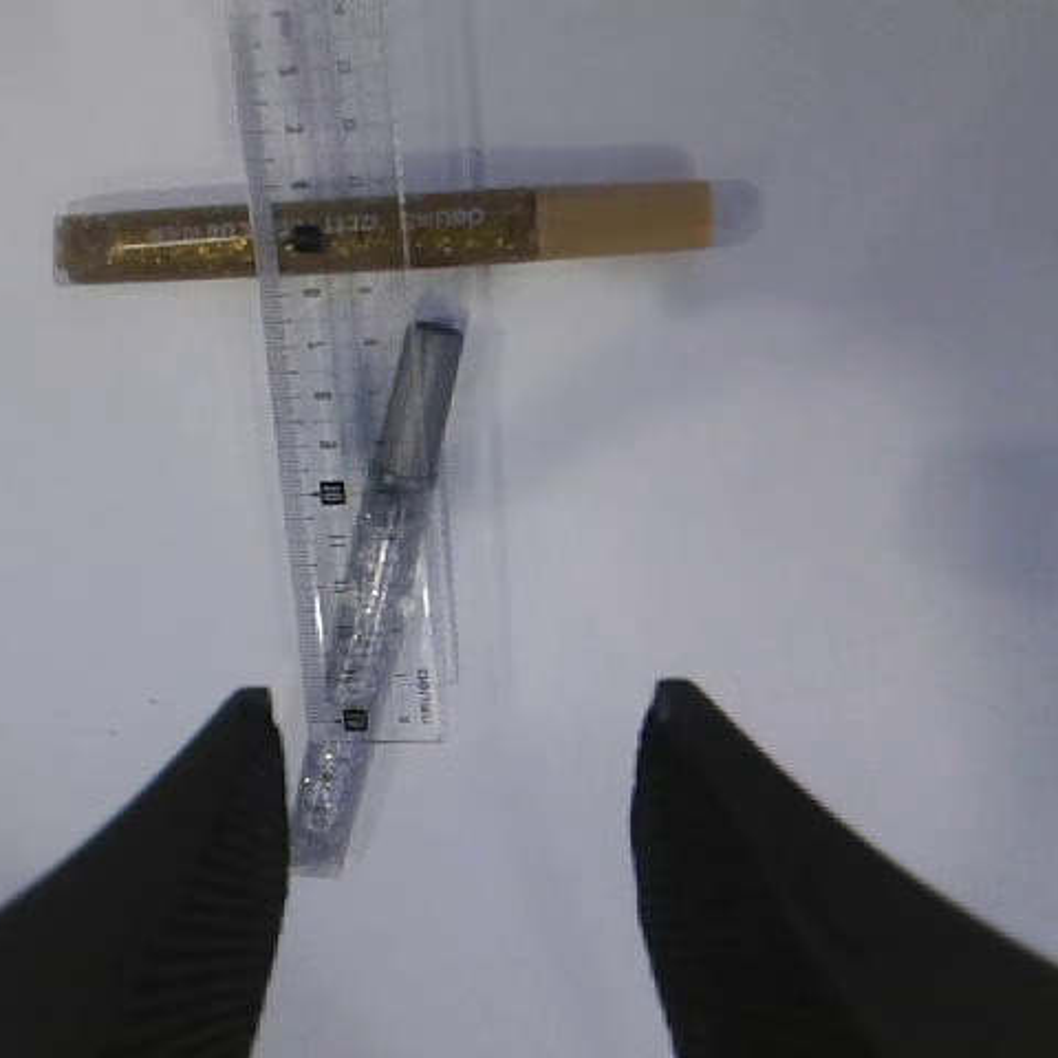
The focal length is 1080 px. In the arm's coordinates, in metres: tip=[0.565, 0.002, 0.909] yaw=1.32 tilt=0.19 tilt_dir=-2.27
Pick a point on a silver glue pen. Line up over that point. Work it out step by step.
Silver glue pen: at (402, 479)
Going straight down, the gripper lands at: (535, 434)
Error right in the image ≈ -0.026 m
Error up in the image ≈ -0.008 m
Image right, in the arm's axes = (cos(yaw), sin(yaw)) = (cos(1.32), sin(1.32)) = (0.248, 0.969)
Image up, in the arm's axes = (-sin(yaw), cos(yaw)) = (-0.969, 0.248)
Move = error right × image right + error up × image up = -0.026 × (0.248, 0.969) + (-0.008) × (-0.969, 0.248) = (0.001, -0.027) m
Target = tip + move = (0.565, 0.002) + (0.001, -0.027) = (0.566, -0.025) m
Distance to move = √(0.001² + (-0.027)²) = 0.027 m
Lined up to begin with (within 0.02 m)? 0.027 ≥ 0.02, so no
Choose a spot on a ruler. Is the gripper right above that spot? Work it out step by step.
Ruler: at (309, 56)
Going straight down, the gripper lands at: (535, 434)
Error right in the image ≈ -0.043 m
Error up in the image ≈ 0.073 m
Image right, in the arm's axes = (cos(yaw), sin(yaw)) = (cos(1.32), sin(1.32)) = (0.248, 0.969)
Image up, in the arm's axes = (-sin(yaw), cos(yaw)) = (-0.969, 0.248)
Move = error right × image right + error up × image up = -0.043 × (0.248, 0.969) + 0.073 × (-0.969, 0.248) = (-0.081, -0.024) m
Target = tip + move = (0.565, 0.002) + (-0.081, -0.024) = (0.484, -0.022) m
Distance to move = √((-0.081)² + (-0.024)²) = 0.084 m
Lined up (within 0.02 m)? 0.084 ≥ 0.02, so no
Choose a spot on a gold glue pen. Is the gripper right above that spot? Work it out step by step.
Gold glue pen: at (510, 225)
Going straight down, the gripper lands at: (535, 434)
Error right in the image ≈ -0.006 m
Error up in the image ≈ 0.043 m
Image right, in the arm's axes = (cos(yaw), sin(yaw)) = (cos(1.32), sin(1.32)) = (0.248, 0.969)
Image up, in the arm's axes = (-sin(yaw), cos(yaw)) = (-0.969, 0.248)
Move = error right × image right + error up × image up = -0.006 × (0.248, 0.969) + 0.043 × (-0.969, 0.248) = (-0.043, 0.005) m
Target = tip + move = (0.565, 0.002) + (-0.043, 0.005) = (0.522, 0.007) m
Distance to move = √((-0.043)² + 0.005²) = 0.043 m
Lined up (within 0.02 m)? 0.043 ≥ 0.02, so no
